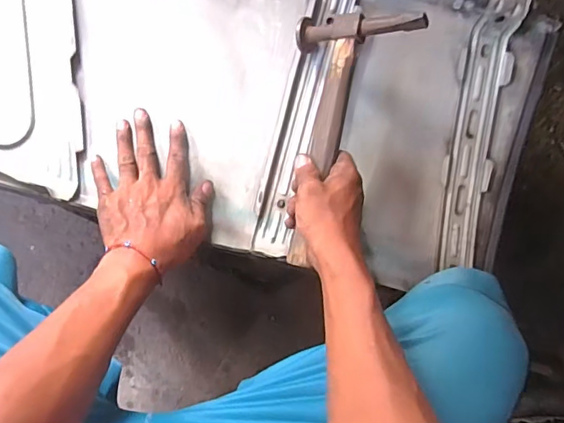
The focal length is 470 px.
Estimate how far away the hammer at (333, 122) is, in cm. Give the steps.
Edge pixels: (412, 13), (288, 263)
Real size across the line of sight ≈ 31.6 cm
Size in the image = √((412 − 288)² + (263 − 13)²) = 279 px
Depth = focal length × real size / size in the image = 470 × 31.6 / 279 = 53.2 cm
